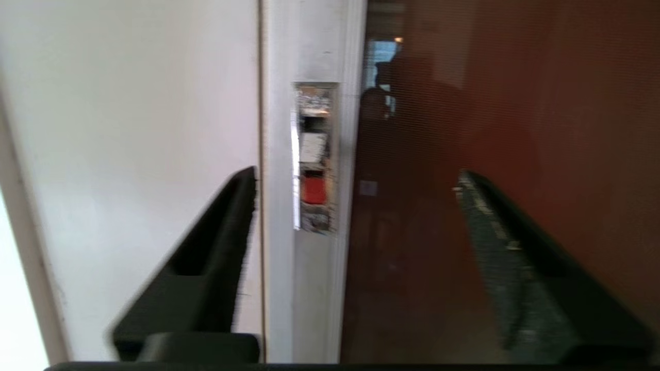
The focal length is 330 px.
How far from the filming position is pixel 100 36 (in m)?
0.26

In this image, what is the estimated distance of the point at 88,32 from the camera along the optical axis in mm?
259
